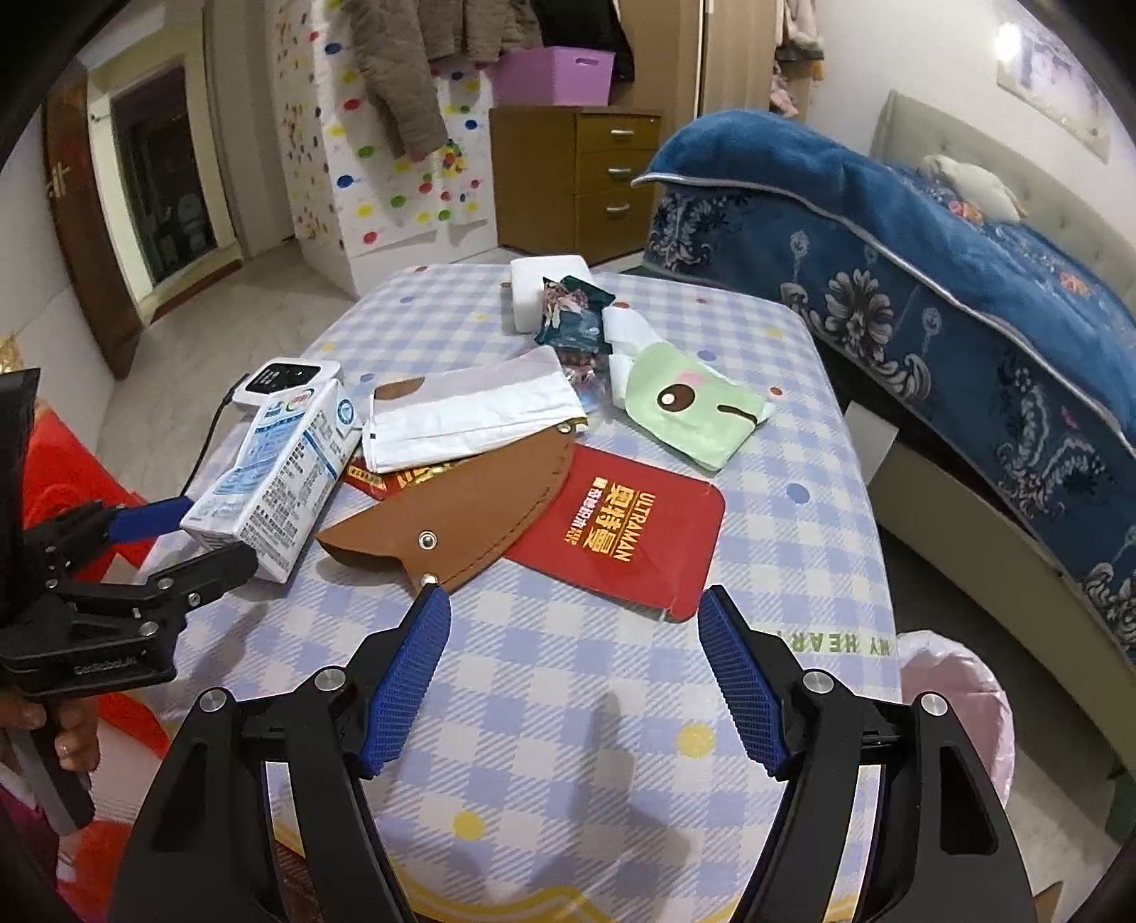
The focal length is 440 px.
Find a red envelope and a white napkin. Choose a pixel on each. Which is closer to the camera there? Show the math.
Red envelope: pixel (625, 526), depth ≈ 20.6 cm
White napkin: pixel (469, 419), depth ≈ 23.4 cm
Comparison: 20.6 < 23.4
Answer: red envelope
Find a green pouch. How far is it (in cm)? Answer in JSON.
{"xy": [682, 405], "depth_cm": 25.4}
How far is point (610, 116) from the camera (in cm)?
100.6
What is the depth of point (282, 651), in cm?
16.0
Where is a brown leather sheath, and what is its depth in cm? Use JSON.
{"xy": [462, 512], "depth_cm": 19.7}
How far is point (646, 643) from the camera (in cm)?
17.2
